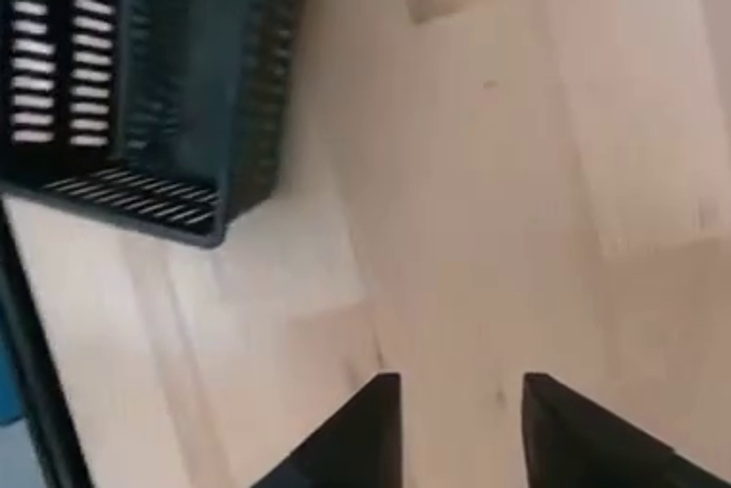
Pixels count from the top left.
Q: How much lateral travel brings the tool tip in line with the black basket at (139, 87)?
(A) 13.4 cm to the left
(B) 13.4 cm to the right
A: (A)
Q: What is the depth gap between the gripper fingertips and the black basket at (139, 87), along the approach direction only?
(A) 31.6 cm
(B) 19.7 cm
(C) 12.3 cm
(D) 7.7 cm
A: (B)
